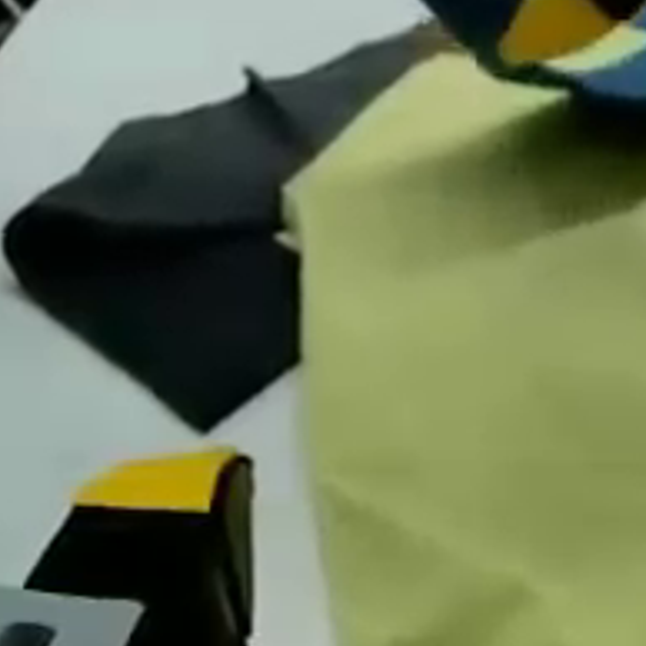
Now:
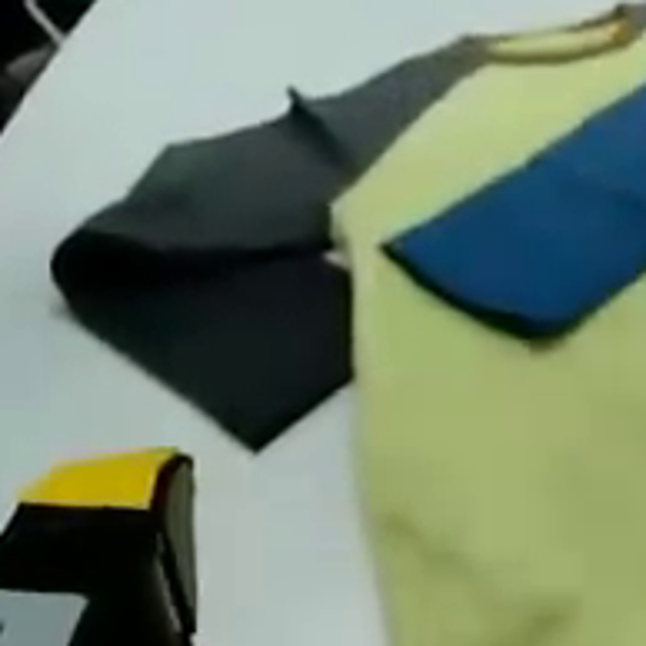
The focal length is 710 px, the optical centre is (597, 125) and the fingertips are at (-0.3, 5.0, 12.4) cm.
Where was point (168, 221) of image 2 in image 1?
[121, 198]
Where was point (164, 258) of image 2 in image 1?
[117, 235]
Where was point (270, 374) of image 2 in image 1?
[219, 355]
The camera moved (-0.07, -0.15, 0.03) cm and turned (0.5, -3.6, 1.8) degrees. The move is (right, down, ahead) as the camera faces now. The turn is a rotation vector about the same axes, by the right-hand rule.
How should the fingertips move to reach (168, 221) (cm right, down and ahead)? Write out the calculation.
Match in image 1: (121, 198)
Lens distortion: too large to triangulate
Estimated depth ≈ 29.1 cm
Right of the camera ≈ -20.4 cm
Down from the camera ≈ 4.6 cm
From the fingertips = (right, down, depth) - fingertips = (-20.4, 4.6, 29.1) - (-0.3, 5.0, 12.4) = (-20.1, -0.4, 16.7) cm
Between the fingers? no
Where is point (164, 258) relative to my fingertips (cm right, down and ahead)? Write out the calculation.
Match in image 1: (117, 235)
Lens distortion: too large to triangulate
Estimated depth ≈ 26.7 cm
Right of the camera ≈ -19.1 cm
Down from the camera ≈ 5.8 cm
From the fingertips = (right, down, depth) - fingertips = (-19.1, 5.8, 26.7) - (-0.3, 5.0, 12.4) = (-18.8, 0.8, 14.3) cm
Between the fingers? no
